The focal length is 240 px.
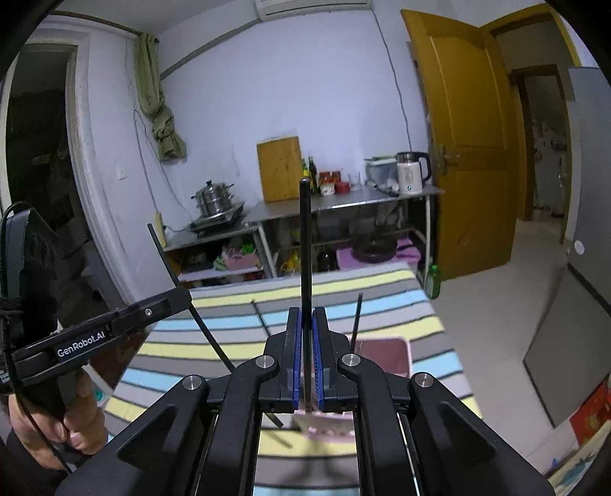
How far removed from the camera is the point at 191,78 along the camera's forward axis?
4.260 ft

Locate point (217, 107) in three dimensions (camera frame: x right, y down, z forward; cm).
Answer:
(-65.4, -113.1, 143.5)

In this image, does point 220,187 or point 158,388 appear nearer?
point 158,388

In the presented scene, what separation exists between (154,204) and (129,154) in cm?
41.5

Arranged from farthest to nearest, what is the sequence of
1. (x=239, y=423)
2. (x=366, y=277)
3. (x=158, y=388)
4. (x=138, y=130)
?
(x=138, y=130), (x=366, y=277), (x=158, y=388), (x=239, y=423)

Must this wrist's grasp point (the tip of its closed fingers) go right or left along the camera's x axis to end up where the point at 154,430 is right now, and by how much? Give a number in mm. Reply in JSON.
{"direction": "left", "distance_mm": 45}

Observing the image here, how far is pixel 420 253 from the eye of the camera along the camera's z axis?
56.10 inches

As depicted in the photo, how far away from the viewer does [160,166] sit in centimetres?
146.8

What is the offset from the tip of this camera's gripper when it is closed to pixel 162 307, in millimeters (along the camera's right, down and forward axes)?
(-104, 1, 18)

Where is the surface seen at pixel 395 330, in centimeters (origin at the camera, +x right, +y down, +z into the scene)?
(19.2, 15.5, 44.7)

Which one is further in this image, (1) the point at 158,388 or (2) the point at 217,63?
(2) the point at 217,63

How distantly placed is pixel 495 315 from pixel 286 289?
4.600 ft

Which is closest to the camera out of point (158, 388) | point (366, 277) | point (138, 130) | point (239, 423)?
point (239, 423)

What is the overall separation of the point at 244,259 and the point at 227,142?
2.993 ft

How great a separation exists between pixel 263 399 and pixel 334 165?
1709 millimetres

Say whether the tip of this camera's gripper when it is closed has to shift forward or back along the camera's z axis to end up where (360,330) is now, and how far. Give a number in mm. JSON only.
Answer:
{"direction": "forward", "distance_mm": 345}

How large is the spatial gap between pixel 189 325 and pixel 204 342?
10.3cm

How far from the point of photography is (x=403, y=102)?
1.347 metres

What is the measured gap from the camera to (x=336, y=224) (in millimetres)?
1676

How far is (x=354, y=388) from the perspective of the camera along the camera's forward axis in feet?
0.222

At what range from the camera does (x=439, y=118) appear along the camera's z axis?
108.2cm

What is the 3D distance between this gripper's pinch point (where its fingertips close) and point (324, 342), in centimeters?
3.8

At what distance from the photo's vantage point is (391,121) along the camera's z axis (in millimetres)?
1429

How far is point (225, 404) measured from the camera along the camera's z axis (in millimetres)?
57

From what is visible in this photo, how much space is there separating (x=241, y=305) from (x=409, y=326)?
0.448 m

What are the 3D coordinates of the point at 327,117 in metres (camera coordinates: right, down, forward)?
(0.169, -0.985, 1.457)
